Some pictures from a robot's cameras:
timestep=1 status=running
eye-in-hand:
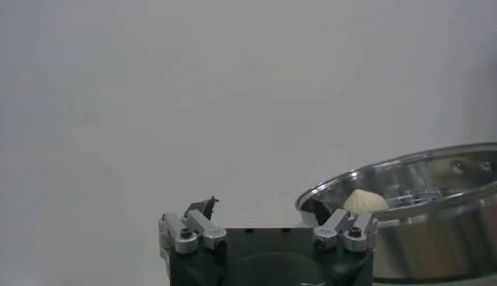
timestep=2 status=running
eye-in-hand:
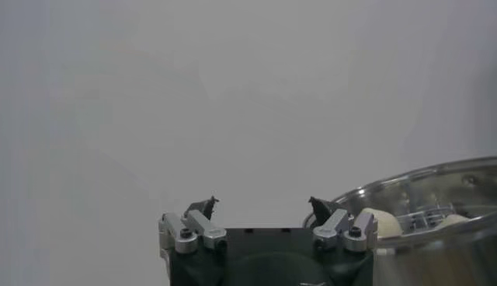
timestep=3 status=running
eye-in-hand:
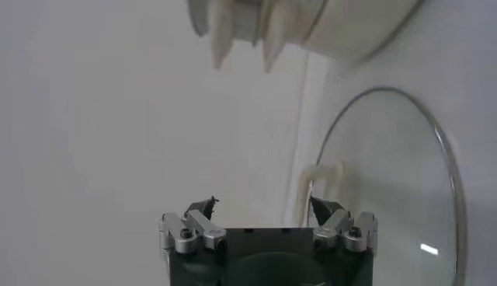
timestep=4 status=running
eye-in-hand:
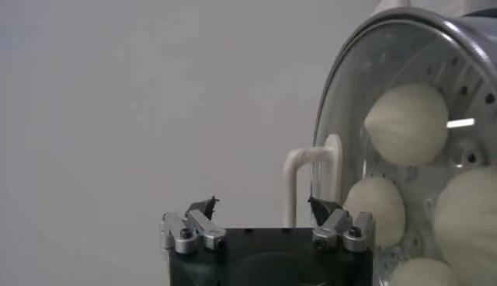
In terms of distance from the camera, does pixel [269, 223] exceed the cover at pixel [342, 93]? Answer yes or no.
Yes

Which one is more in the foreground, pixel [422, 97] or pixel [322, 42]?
Pixel [422, 97]

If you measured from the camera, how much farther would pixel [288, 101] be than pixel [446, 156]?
34.5 cm

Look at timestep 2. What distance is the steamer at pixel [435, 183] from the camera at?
42.1 cm

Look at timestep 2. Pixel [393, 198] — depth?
45.1 cm

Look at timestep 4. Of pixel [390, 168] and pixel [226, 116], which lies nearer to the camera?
Pixel [390, 168]

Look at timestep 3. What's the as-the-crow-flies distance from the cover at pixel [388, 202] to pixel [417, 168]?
4.9 cm

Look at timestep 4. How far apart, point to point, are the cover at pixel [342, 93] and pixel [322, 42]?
35.4 cm

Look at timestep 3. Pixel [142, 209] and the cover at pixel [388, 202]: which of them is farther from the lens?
Pixel [142, 209]

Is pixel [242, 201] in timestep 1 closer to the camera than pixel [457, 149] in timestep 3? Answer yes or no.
No

